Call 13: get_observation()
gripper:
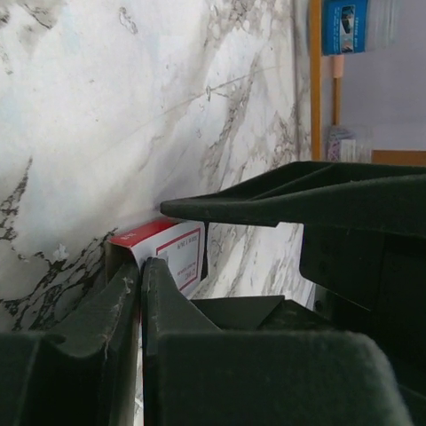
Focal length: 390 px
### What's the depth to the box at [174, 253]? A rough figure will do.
Roughly 0.17 m from the viewpoint.

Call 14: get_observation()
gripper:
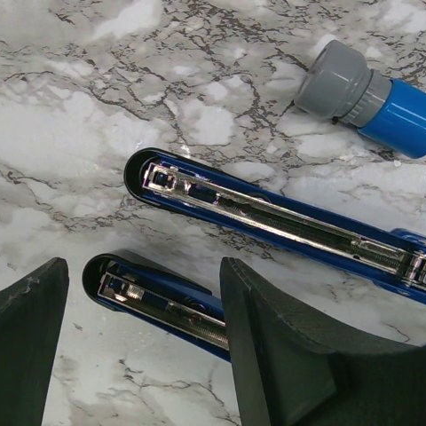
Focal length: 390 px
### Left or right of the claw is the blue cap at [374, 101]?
My answer: right.

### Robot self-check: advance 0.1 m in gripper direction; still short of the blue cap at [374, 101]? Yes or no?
No

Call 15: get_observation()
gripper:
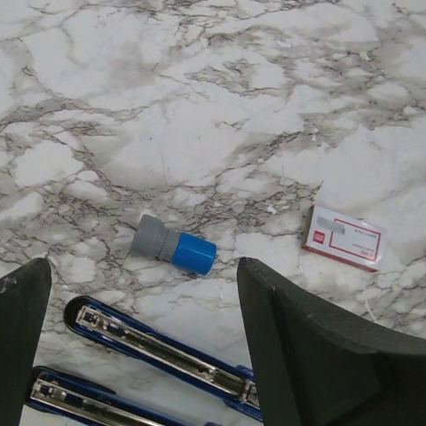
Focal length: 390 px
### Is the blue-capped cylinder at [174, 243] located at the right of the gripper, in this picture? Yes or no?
Yes

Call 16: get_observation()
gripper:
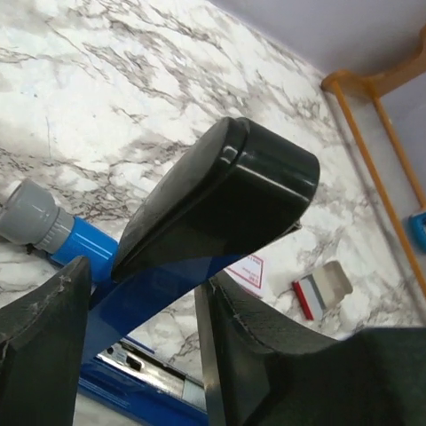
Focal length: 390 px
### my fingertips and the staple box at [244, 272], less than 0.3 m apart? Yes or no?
Yes

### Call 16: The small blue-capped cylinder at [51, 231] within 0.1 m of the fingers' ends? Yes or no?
Yes

